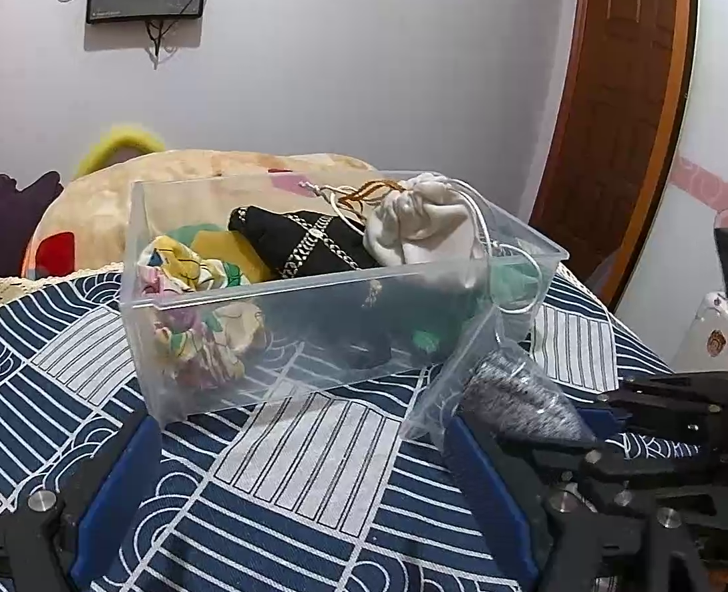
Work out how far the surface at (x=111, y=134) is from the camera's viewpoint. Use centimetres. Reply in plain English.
The surface at (x=111, y=134) sits about 116.7 centimetres away.

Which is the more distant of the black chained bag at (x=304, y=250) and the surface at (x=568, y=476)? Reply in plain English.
The black chained bag at (x=304, y=250), it's more distant.

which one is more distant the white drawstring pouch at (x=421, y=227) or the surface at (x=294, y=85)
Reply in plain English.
The surface at (x=294, y=85) is farther.

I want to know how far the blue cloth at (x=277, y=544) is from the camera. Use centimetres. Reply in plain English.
14.0 centimetres, roughly.

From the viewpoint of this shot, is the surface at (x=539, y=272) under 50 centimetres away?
yes

